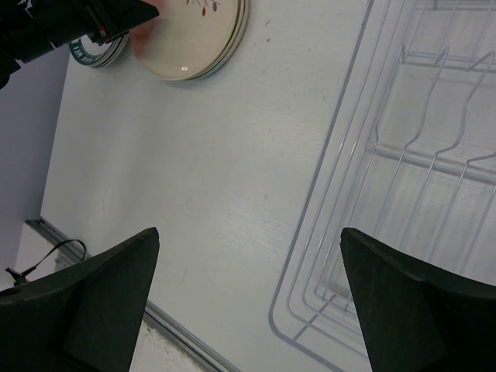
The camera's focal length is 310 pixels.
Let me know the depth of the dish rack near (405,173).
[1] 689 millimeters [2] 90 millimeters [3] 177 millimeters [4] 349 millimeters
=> 4
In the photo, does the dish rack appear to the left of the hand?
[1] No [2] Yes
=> 1
